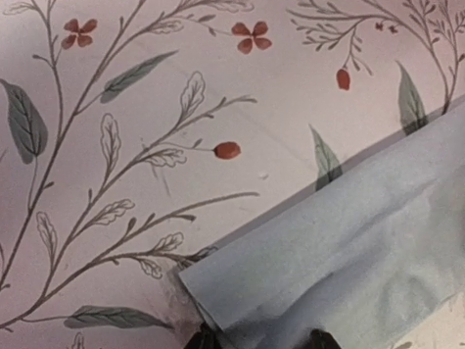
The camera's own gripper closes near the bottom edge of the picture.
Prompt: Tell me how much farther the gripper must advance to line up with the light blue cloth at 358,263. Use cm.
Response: Looks like 2.0 centimeters.

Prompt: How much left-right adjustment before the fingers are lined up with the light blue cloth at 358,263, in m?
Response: It comes to 0.032 meters right.

